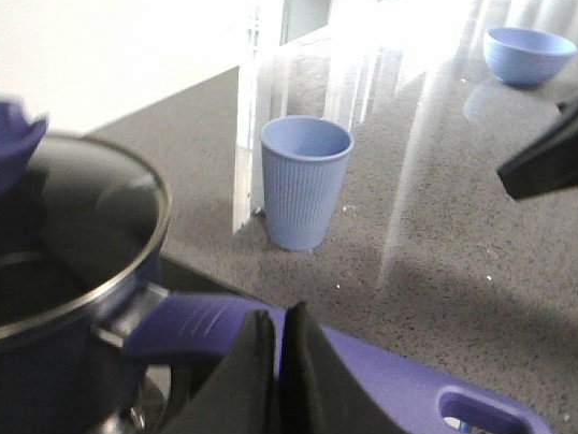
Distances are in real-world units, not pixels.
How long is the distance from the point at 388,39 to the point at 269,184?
2.394ft

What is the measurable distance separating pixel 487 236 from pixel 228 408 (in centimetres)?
51.3

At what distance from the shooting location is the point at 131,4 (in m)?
0.619

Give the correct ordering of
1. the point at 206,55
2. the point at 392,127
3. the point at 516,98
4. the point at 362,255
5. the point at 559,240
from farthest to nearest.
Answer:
1. the point at 516,98
2. the point at 206,55
3. the point at 392,127
4. the point at 559,240
5. the point at 362,255

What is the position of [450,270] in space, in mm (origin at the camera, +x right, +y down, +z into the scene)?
(148, 49, 493)

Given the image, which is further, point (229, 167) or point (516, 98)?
point (516, 98)

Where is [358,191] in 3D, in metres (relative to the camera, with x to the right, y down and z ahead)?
(0.077, -0.028, 0.589)

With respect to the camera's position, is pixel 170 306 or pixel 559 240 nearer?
pixel 170 306

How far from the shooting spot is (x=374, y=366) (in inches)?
7.40

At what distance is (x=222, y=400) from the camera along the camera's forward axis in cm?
7.7

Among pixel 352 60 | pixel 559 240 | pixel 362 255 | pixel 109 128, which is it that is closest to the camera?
pixel 362 255

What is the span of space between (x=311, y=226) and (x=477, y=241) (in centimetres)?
17.8

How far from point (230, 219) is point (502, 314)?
0.847 feet

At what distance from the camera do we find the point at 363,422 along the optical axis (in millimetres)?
73

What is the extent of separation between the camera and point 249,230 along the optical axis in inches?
20.10

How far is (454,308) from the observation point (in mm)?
452

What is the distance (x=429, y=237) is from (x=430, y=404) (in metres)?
0.366

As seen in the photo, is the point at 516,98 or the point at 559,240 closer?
the point at 559,240

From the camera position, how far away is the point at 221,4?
788 millimetres

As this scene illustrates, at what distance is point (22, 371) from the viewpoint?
0.215 meters

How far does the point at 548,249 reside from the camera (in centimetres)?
53.5

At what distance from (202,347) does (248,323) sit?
11.2cm

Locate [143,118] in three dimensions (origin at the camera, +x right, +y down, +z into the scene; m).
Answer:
(-0.184, -0.124, 0.663)
